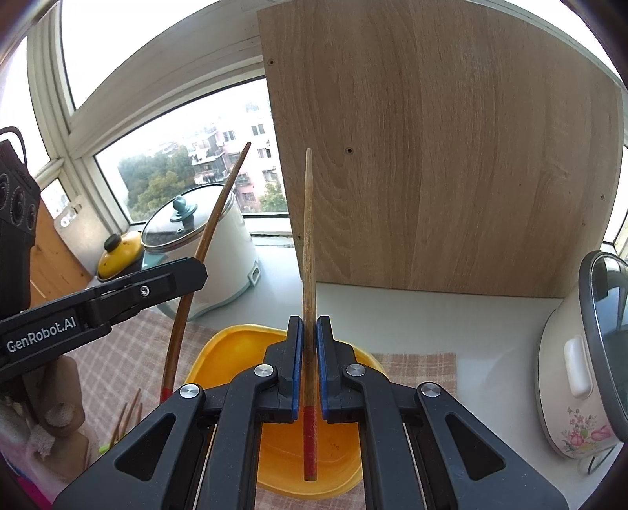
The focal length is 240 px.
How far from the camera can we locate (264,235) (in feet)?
1.648

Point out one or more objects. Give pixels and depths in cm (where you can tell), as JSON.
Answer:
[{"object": "wooden board", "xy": [440, 157], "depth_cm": 22.6}, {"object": "flowered rice cooker", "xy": [585, 361]}, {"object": "yellow bin", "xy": [236, 345], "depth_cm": 19.2}]

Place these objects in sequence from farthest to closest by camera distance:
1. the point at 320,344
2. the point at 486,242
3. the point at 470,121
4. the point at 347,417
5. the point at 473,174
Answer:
the point at 486,242
the point at 473,174
the point at 470,121
the point at 320,344
the point at 347,417

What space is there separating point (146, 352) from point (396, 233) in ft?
1.472

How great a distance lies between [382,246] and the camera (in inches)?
12.63

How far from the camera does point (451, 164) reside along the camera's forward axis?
0.226 meters

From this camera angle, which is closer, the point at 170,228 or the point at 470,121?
the point at 470,121

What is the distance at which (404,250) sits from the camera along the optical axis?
12.33 inches

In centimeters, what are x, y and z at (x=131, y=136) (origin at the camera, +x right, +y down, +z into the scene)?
(-44.1, -31.0, 41.8)

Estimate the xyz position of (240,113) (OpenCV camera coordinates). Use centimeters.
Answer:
(-12.2, -26.2, 35.9)

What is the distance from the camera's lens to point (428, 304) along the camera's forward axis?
1.076ft

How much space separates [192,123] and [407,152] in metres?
0.404

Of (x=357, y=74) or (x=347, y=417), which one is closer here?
(x=347, y=417)

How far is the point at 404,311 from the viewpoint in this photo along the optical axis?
0.329 m

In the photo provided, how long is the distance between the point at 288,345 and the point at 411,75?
0.888 feet

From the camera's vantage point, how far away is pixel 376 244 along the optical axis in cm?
32.1

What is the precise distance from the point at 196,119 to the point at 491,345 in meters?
0.633

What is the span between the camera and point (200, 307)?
0.360 meters
